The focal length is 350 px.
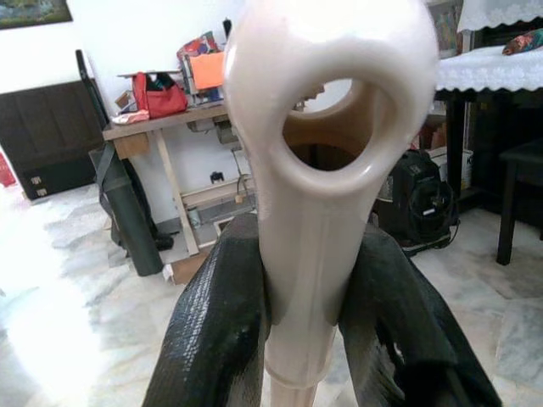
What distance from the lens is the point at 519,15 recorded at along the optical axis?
4.106 feet

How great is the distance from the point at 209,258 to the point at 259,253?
0.039 ft

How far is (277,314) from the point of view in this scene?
0.261ft

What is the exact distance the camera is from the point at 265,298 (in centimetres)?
7.3

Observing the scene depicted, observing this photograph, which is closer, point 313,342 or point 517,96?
point 313,342

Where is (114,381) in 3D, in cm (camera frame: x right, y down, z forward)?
(-51.5, 57.4, 109.4)

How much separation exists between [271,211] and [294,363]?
60 millimetres

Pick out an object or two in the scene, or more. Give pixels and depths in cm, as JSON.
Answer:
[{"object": "cream broom handle", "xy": [322, 126], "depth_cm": 6.4}]

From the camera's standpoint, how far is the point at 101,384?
109.2 centimetres

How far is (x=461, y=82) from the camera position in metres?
1.275

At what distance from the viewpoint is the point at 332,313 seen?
0.262 ft

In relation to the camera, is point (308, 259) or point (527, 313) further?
point (527, 313)

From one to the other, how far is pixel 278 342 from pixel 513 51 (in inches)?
55.41

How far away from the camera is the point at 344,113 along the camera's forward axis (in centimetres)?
6.1

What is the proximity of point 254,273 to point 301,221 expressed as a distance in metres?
0.017

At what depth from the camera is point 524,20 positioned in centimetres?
124.5

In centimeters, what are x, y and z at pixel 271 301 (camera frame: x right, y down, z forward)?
(-0.1, 2.2, 7.8)
